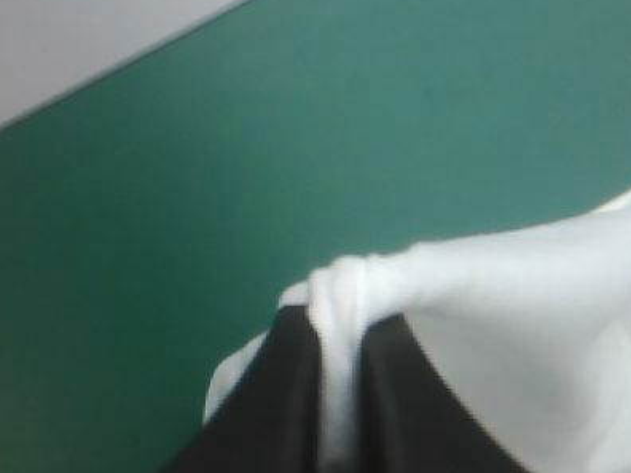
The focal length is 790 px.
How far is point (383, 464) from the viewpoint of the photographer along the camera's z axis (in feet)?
0.273

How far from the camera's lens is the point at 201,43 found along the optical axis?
40.9 cm

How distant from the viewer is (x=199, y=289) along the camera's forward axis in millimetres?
344

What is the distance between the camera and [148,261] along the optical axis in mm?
358

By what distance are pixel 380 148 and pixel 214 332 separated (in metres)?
0.108

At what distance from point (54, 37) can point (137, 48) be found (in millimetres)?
48

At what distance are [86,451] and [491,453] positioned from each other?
273 millimetres

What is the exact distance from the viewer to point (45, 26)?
16.95 inches

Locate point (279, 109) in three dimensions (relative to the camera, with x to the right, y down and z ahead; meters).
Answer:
(-0.017, -0.062, 0.377)

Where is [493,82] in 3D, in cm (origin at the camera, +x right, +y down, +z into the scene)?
(8.2, -7.2, 35.8)

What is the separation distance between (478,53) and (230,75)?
0.407 feet

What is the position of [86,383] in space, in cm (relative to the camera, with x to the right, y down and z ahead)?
(-9.4, 6.0, 33.7)

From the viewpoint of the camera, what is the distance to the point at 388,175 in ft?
1.140

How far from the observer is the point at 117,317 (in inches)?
13.68

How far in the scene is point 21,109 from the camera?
0.421 m

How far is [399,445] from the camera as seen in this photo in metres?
0.081

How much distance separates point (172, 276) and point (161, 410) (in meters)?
0.058

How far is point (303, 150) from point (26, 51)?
177 millimetres
